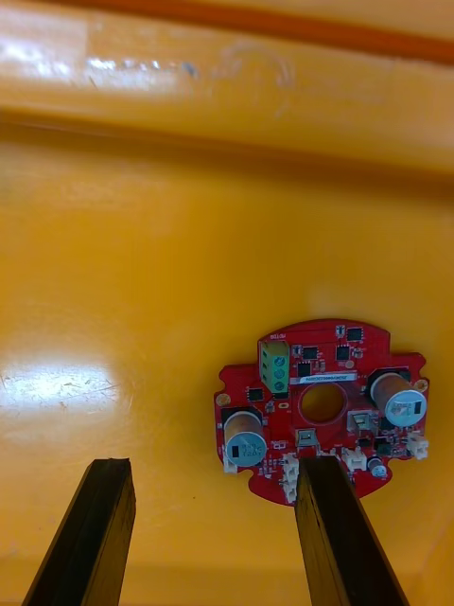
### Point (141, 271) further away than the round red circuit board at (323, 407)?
no

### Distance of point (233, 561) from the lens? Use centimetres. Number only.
21.3

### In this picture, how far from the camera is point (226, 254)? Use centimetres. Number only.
13.7

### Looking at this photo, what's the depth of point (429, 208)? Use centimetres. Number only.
13.4

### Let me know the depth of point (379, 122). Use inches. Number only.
2.4

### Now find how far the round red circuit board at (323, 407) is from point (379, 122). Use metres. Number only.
0.131

